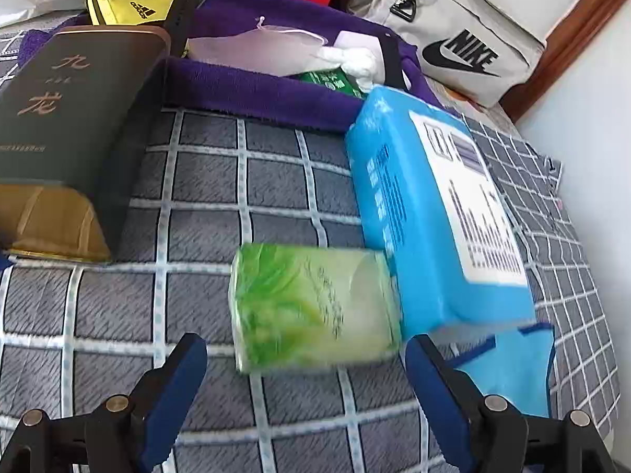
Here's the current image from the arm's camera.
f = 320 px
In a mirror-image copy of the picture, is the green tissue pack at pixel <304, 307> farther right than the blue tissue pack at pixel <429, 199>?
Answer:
Yes
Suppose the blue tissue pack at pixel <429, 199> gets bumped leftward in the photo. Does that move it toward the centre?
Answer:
Yes
